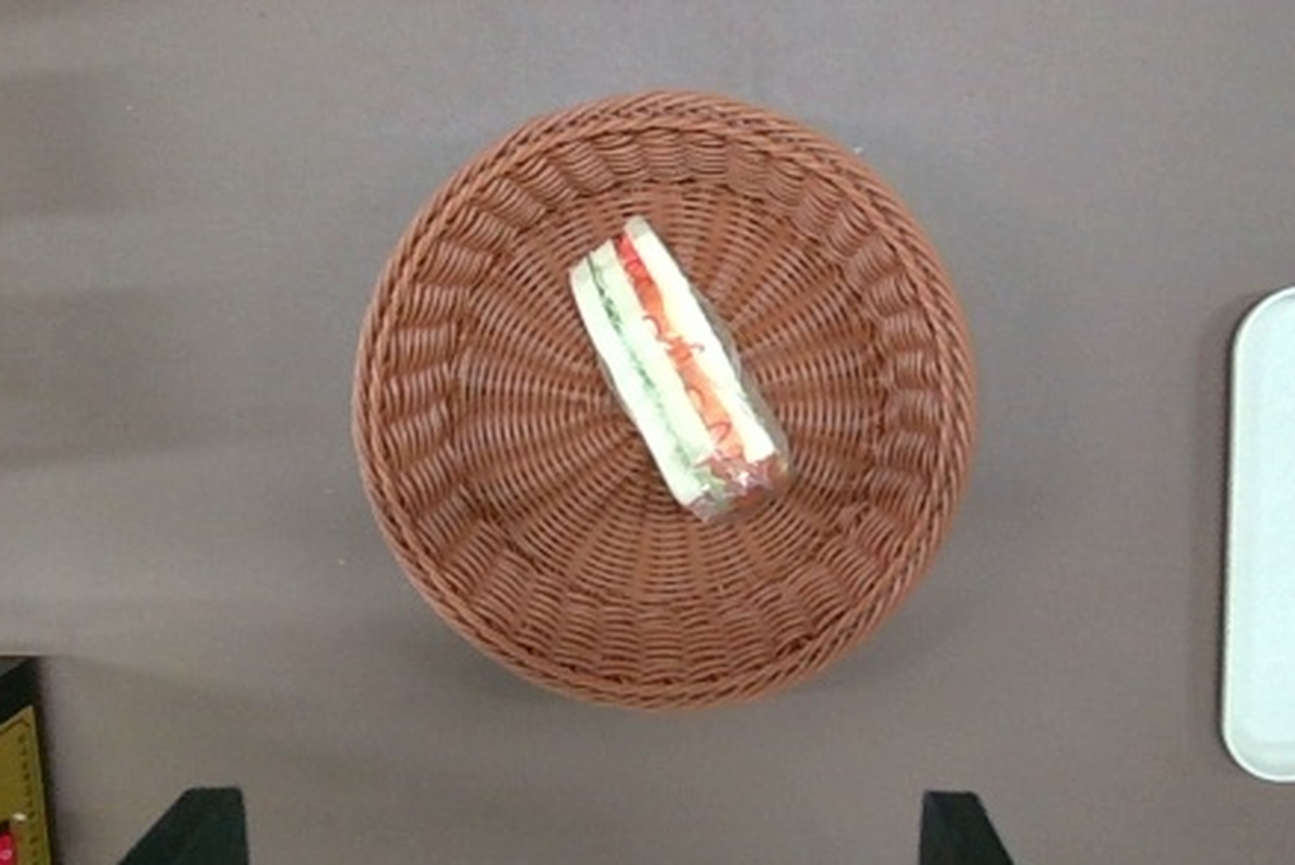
Where along the depth axis is the basket, counting from the camera?
588 mm

how wide would u say the basket is
292 mm

